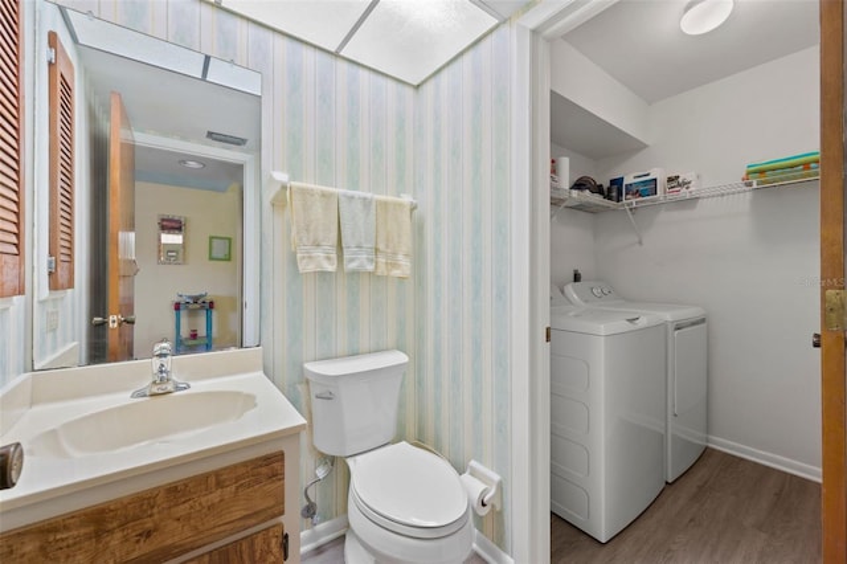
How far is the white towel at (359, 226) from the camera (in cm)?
157.3
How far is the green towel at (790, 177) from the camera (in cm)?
194.6
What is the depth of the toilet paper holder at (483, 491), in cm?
145.3
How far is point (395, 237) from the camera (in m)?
1.67
